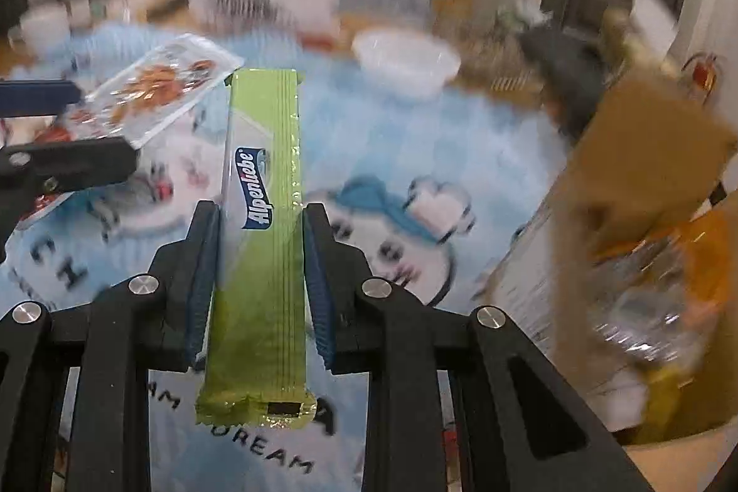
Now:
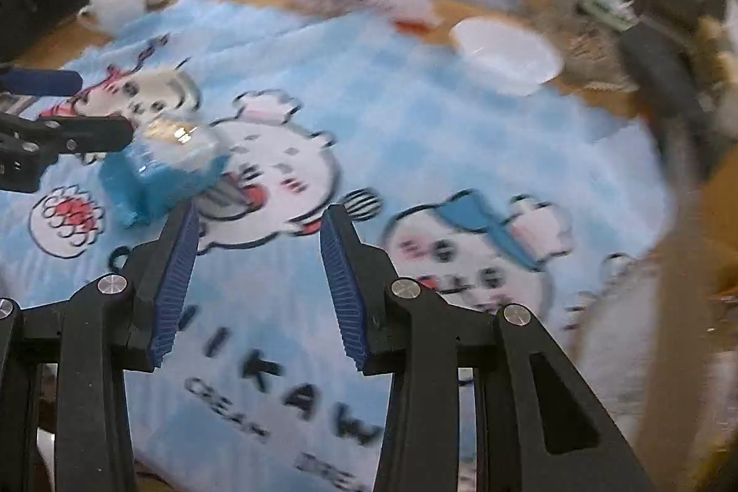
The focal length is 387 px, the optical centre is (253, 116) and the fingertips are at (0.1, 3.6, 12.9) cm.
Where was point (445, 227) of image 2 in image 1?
[345, 211]
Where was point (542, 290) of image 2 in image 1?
[445, 261]
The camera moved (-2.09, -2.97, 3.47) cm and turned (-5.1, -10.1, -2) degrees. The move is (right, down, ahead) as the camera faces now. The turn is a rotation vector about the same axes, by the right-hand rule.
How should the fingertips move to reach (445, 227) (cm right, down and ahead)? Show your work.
Match in image 1: (345, 211)
Lens distortion: too large to triangulate
Depth by eye ≈ 26.1 cm
Right of the camera ≈ 14.7 cm
Down from the camera ≈ 8.4 cm
Offset = (right, down, depth) - fingertips = (14.7, 8.4, 26.1) - (0.1, 3.6, 12.9) = (14.6, 4.8, 13.2) cm
Between the fingers? no
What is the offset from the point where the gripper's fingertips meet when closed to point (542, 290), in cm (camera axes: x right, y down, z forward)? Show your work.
Match in image 1: (445, 261)
Lens distortion: too large to triangulate
Depth by eye ≈ 20.1 cm
Right of the camera ≈ 21.0 cm
Down from the camera ≈ 12.6 cm
Offset = (right, down, depth) - fingertips = (21.0, 12.6, 20.1) - (0.1, 3.6, 12.9) = (20.9, 9.0, 7.2) cm
Between the fingers? no
